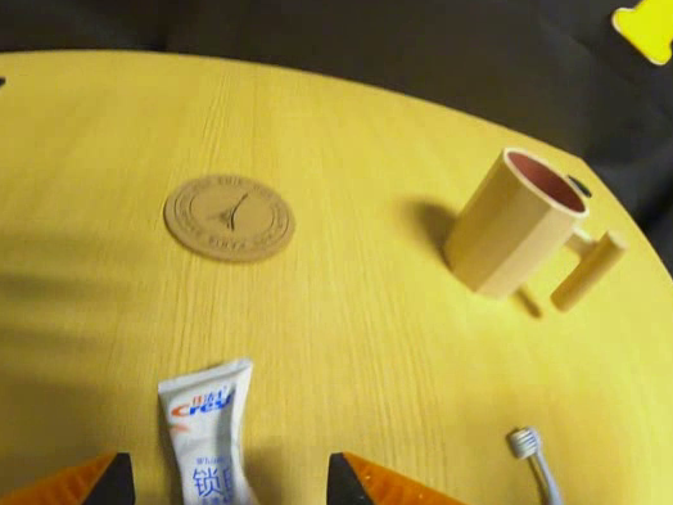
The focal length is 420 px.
Prompt: In this picture, how far from the camera is the round brown cork coaster at (x=229, y=219)? Spell it out.
Response: twenty-eight centimetres

Prompt: From where the camera sits, does the side handle at (x=590, y=271) lie nearer than the grey-white toothbrush at (x=528, y=445)? Yes or no?
Response: no

Prompt: Estimate the camera's range to the surface at (x=157, y=289). Spell it out.
Response: twenty-two centimetres

